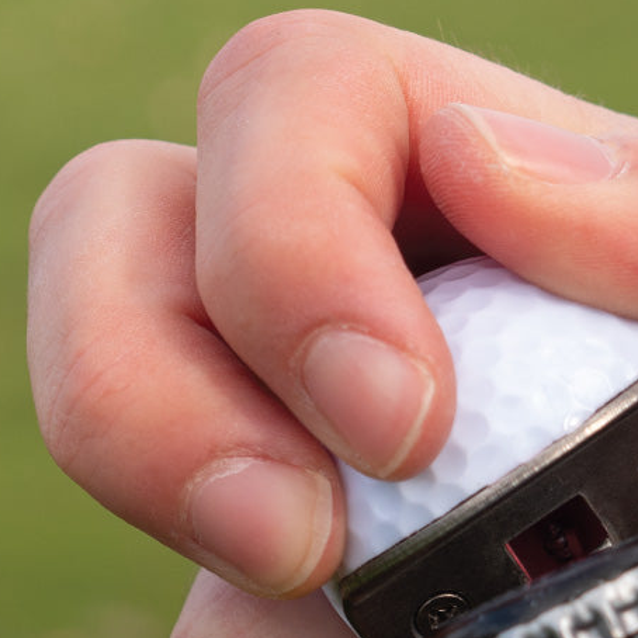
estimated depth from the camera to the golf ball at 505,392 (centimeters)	25.3
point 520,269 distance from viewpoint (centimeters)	27.0
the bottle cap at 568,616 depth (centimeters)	21.7
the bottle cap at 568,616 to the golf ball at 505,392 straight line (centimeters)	4.3
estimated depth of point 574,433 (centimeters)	24.7
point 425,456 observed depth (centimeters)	25.3
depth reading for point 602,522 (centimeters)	25.1
